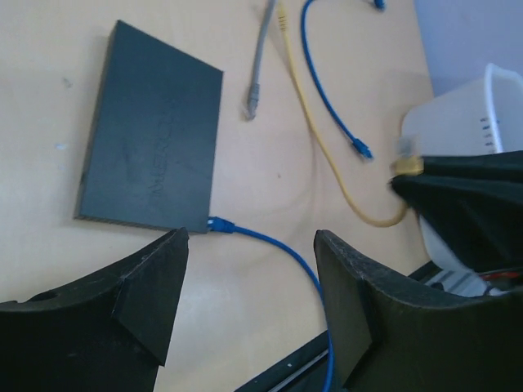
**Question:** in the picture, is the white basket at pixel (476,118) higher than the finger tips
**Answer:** Yes

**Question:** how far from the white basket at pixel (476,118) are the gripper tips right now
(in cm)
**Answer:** Around 44.2 centimeters

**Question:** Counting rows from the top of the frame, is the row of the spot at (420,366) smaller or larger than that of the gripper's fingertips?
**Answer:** Larger

